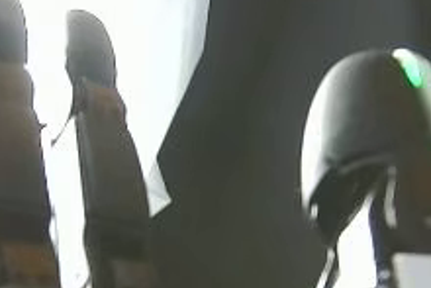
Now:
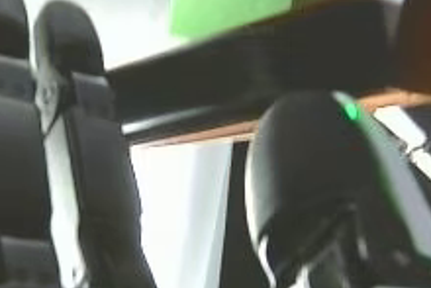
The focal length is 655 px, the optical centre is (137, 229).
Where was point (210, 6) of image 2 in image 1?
out of view
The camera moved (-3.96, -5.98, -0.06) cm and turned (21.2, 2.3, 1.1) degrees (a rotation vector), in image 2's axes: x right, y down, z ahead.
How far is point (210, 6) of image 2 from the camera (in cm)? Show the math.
In image 1: out of view, so can't triangulate
Estimated depth ≈ 27.4 cm
